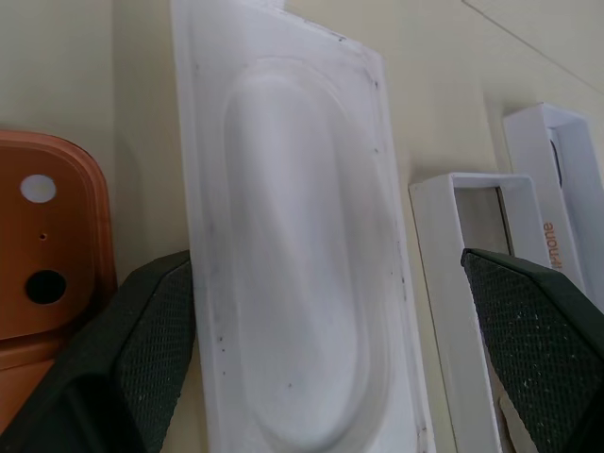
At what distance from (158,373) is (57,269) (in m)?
0.031

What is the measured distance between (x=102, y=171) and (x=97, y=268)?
0.028 metres

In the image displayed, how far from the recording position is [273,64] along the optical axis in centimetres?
12.0

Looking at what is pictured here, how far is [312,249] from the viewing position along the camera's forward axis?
11.8cm

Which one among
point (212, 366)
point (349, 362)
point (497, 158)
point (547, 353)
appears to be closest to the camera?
point (547, 353)

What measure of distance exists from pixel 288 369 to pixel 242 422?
0.063 feet

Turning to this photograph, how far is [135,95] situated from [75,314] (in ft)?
0.202

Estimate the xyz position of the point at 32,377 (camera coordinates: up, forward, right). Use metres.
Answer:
(-0.029, 0.071, -0.052)

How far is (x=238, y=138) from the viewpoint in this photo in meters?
0.108

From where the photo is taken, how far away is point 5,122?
8.7 cm

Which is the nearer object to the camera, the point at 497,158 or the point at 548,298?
the point at 548,298

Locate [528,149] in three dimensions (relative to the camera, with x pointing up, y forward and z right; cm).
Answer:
(5.2, 24.0, 14.8)

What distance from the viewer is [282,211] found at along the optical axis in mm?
114

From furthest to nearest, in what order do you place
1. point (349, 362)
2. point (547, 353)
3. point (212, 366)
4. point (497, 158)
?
point (497, 158) → point (349, 362) → point (212, 366) → point (547, 353)

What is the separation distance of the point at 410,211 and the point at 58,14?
144mm

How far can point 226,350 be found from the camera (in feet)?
0.298

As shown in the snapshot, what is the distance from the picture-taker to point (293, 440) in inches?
3.96

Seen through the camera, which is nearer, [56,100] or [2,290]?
[2,290]

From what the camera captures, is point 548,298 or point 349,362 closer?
point 548,298

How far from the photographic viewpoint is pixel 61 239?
0.253ft

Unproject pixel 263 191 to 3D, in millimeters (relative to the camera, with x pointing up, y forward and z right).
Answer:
(11, 110, -11)

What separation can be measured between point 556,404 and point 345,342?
0.064 metres

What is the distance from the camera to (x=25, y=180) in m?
0.075
